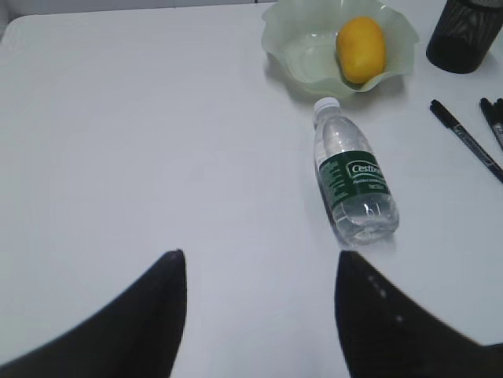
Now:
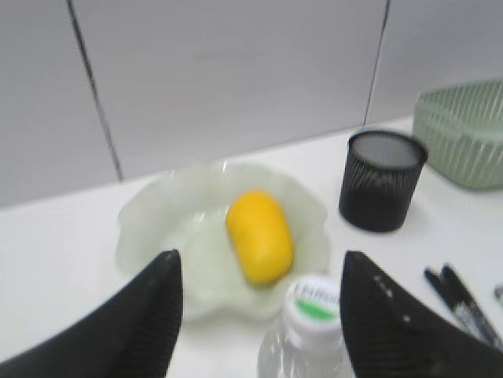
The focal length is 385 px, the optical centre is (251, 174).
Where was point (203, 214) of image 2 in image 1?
[317, 34]
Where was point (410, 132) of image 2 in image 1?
out of view
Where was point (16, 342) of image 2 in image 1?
[191, 83]
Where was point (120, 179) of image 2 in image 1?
[254, 0]
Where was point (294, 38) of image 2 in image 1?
out of view
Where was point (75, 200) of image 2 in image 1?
[221, 10]
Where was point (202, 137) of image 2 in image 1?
out of view
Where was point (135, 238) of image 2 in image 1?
[272, 33]
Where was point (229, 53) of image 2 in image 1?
out of view
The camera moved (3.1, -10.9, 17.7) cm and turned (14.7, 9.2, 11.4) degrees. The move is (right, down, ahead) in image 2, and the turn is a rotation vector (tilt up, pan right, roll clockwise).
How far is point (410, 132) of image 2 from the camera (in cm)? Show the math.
In image 1: out of view, so can't triangulate
Depth ≈ 63.6 cm
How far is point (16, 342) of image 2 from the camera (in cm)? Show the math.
In image 1: (191, 83)
Lens distortion: small
With the camera's turn undone = (191, 83) rotated by (-14.7, -9.2, -11.4) degrees = (120, 201)
Parallax in y = 201 - 342 = -141 px
Pixels from centre = 201 - 174 = 27 px
Depth = (focal length × move down - pixels from centre × move ahead) / parallax = (385 × (-10.9) - 27 × 17.7) / (-141) = (-4196.5 - 477.9) / (-141) = -4674.4 / (-141) = 33.2 cm
